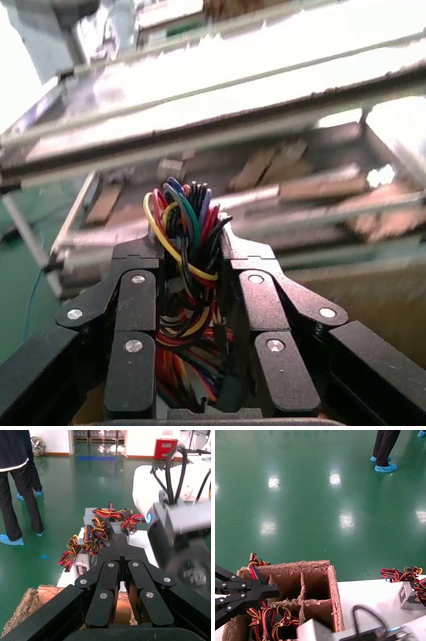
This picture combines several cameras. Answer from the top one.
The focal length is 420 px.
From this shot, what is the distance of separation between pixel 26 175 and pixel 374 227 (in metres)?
0.90

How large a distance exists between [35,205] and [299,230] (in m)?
2.11

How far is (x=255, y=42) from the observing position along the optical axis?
130.5 cm

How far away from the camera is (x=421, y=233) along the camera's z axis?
3.624 ft

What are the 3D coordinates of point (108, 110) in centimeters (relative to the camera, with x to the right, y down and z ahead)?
(-23.9, -23.1, 93.3)

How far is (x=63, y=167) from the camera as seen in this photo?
1.00 metres

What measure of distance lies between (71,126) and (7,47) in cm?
279.9

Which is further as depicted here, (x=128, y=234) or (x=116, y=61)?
(x=116, y=61)

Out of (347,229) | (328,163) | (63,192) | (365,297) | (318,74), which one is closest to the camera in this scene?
(365,297)

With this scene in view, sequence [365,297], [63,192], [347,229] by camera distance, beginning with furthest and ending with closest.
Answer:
[63,192] → [347,229] → [365,297]

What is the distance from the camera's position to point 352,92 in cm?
93.6

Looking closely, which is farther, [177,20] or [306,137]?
[177,20]

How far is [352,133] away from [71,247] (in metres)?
1.07

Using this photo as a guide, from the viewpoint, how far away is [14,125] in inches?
44.36

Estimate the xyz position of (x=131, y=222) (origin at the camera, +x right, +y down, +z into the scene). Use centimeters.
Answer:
(-28.1, 3.3, 142.4)

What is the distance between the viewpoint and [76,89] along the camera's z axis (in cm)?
142.9

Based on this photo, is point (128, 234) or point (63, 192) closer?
point (128, 234)

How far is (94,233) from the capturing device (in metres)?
1.37

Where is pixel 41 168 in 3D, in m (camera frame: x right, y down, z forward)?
(-0.429, -0.111, 1.002)

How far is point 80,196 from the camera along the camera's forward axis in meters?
1.57

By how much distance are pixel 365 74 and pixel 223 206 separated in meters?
0.59

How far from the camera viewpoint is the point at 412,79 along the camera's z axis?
925 mm

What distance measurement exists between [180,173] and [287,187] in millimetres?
448
